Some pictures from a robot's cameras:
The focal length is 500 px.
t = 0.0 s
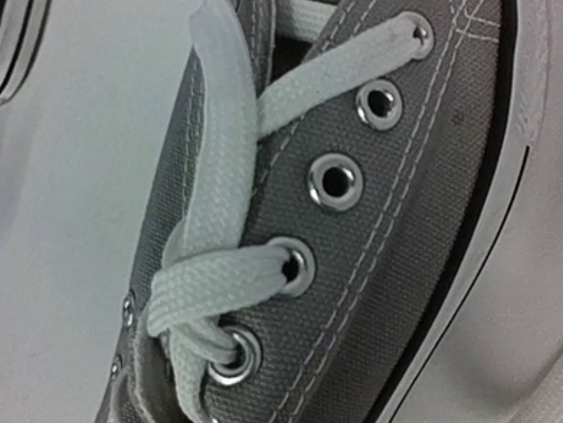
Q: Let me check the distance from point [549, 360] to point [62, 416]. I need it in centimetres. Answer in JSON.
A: {"result_cm": 19.5}
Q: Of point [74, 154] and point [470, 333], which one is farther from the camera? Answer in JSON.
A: {"result": "point [74, 154]"}
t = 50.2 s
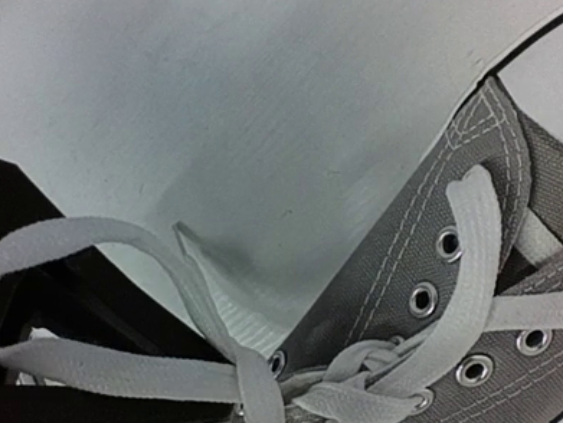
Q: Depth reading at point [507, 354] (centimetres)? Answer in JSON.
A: {"result_cm": 11.0}
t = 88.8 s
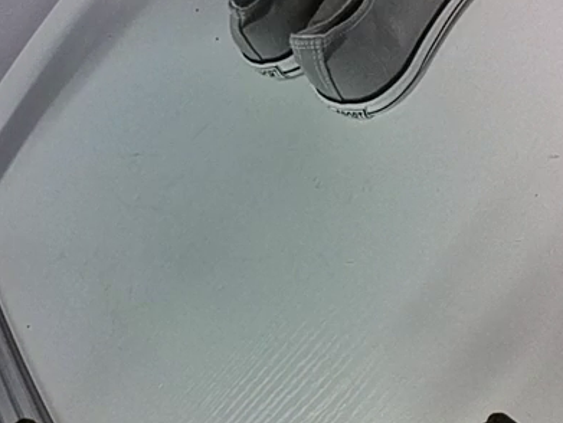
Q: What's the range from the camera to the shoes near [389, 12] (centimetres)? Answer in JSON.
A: {"result_cm": 26.8}
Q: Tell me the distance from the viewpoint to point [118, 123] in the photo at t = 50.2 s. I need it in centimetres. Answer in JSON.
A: {"result_cm": 24.9}
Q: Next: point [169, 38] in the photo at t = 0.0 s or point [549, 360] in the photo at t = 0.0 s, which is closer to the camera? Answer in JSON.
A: {"result": "point [549, 360] in the photo at t = 0.0 s"}
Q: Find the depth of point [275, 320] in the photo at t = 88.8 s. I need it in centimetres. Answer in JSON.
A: {"result_cm": 29.3}
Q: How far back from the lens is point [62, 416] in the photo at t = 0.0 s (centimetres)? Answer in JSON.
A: {"result_cm": 19.7}
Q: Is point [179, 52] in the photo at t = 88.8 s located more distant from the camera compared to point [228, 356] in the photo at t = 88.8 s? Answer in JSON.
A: {"result": true}
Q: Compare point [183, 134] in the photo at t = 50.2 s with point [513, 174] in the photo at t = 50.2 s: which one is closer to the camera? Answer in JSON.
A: {"result": "point [513, 174] in the photo at t = 50.2 s"}
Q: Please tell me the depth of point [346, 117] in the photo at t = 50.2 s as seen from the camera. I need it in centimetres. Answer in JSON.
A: {"result_cm": 18.5}
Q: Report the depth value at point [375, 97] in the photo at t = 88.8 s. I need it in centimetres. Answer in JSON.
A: {"result_cm": 29.6}
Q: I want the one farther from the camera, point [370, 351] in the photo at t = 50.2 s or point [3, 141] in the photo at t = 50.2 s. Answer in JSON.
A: {"result": "point [3, 141] in the photo at t = 50.2 s"}
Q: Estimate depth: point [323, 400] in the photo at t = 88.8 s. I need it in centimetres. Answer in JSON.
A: {"result_cm": 26.2}
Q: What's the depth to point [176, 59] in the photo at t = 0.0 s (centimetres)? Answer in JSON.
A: {"result_cm": 17.6}
